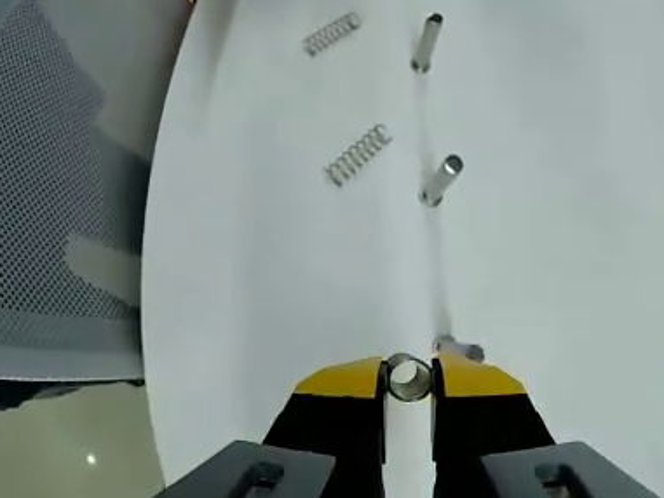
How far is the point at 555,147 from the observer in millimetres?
248

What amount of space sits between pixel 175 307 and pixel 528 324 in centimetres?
23.8

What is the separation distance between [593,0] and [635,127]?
0.639 feet

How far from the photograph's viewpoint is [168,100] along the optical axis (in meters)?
0.265

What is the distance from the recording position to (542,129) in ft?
0.826

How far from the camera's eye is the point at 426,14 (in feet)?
0.911

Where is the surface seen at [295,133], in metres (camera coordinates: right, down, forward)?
(-0.028, -0.082, 0.255)

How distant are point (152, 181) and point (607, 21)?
50.2 centimetres

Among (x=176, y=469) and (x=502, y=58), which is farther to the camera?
(x=502, y=58)

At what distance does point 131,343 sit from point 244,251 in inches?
4.46

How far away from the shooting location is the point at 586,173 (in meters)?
0.243

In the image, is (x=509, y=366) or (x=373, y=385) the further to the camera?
(x=509, y=366)

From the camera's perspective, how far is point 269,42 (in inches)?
10.78

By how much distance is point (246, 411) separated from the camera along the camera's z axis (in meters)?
0.218

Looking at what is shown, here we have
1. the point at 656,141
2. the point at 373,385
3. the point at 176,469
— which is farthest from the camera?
the point at 656,141

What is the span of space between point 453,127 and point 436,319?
0.140 m

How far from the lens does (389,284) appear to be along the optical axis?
23.2cm

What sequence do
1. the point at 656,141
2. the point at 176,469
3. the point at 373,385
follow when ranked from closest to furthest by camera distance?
the point at 373,385 → the point at 176,469 → the point at 656,141

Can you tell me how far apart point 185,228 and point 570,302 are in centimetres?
27.6

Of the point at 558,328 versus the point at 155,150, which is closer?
the point at 558,328

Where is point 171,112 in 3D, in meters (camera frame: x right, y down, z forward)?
(-0.132, -0.103, 0.262)

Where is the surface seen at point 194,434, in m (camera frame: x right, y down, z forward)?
(-0.097, 0.126, 0.215)

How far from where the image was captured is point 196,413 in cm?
21.8
